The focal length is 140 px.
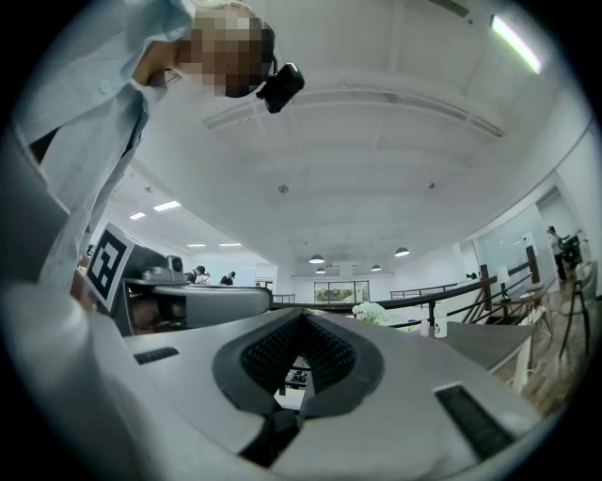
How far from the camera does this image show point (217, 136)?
202.2 cm

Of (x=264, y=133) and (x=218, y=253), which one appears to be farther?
(x=218, y=253)

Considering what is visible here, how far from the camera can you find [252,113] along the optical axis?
162.7 cm

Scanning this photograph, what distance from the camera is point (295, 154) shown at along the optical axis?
258.9 centimetres

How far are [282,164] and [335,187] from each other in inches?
56.26

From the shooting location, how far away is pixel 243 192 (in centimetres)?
303.3

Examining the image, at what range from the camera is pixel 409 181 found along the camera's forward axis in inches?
116.97

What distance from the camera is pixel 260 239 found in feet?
13.194

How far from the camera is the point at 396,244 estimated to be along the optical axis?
233.86 inches

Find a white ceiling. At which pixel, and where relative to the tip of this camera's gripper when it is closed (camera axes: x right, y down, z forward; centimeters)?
[376, 161], offset (159.9, -168.2, 248.9)

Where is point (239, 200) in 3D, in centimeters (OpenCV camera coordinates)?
(-139.2, -83.1, 296.9)

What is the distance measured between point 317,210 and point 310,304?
3.545m

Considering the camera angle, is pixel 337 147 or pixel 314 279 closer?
pixel 337 147

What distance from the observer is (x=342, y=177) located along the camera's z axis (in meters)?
3.112

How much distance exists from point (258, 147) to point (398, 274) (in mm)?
7541

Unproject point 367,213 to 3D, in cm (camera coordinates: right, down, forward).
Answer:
(214.5, -78.5, 436.6)

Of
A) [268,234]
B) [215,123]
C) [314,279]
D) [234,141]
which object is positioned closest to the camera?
[215,123]

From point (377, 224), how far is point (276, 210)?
3629mm
